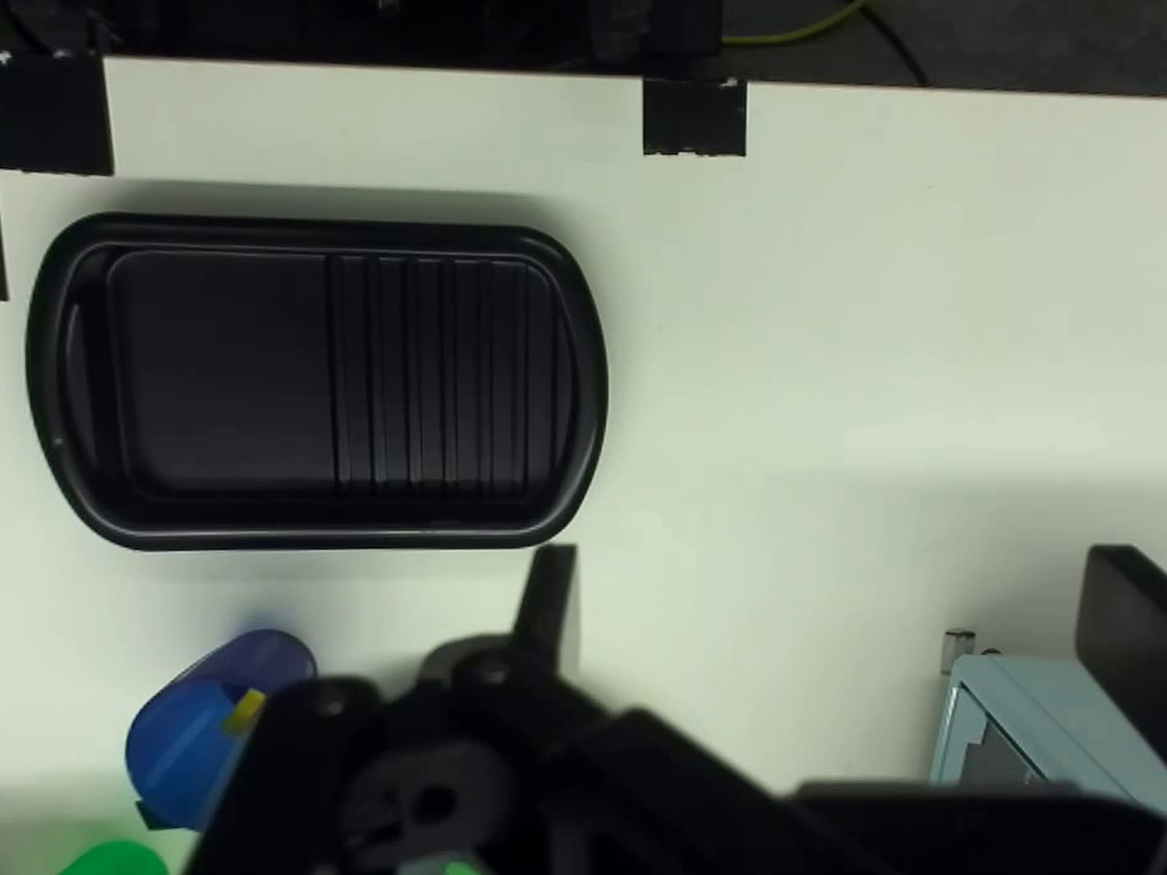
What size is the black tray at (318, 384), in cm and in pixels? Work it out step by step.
True span ≈ 26.4 cm
Edge pixels: (28, 381), (605, 381)
Apparent span = 605 − 28 = 577 px
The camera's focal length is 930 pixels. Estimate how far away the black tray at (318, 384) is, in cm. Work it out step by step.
Depth = focal length × true span ÷ apparent span = 930 × 26.4 ÷ 577 = 42.6 cm
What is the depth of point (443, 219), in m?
0.45
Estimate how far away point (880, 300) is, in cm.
48.2
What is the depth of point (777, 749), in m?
0.54
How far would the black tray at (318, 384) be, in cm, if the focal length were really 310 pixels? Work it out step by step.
Depth = focal length × true span ÷ apparent span = 310 × 26.4 ÷ 577 = 14.2 cm
